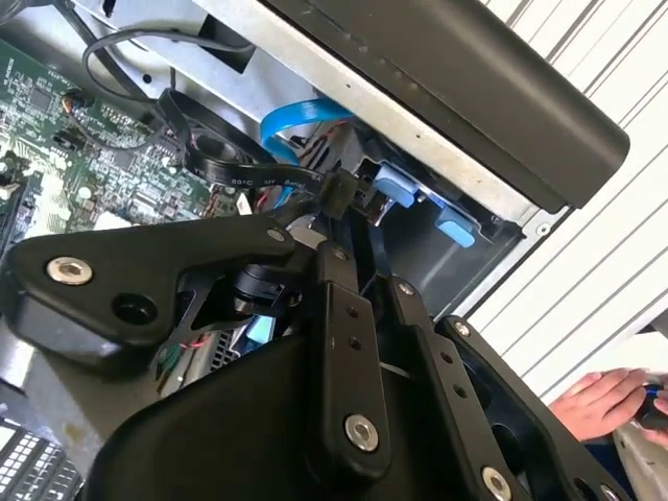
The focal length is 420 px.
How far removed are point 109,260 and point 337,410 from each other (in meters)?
0.05

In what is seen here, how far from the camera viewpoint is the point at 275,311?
4.56 inches

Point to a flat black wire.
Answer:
(235,172)

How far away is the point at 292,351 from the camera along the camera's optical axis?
87 mm

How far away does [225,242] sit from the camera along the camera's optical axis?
0.10 metres

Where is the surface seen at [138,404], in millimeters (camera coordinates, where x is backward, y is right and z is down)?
(-67, -31, 25)

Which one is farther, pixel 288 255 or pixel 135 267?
pixel 288 255

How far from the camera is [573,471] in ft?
0.27

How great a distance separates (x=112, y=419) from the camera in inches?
2.47

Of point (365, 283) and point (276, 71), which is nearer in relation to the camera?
point (365, 283)

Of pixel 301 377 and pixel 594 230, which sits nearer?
pixel 301 377

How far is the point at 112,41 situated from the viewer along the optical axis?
0.18 metres

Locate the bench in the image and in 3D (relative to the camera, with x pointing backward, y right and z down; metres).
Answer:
[605, 240], at (-0.347, 0.232, -0.007)

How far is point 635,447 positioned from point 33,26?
899mm

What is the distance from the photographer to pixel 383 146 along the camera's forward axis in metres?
0.16

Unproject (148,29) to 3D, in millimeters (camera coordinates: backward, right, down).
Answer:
(-179, -80, -96)

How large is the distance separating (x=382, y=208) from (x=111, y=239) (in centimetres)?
10.9

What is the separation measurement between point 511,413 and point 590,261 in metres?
0.32

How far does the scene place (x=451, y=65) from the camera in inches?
4.97
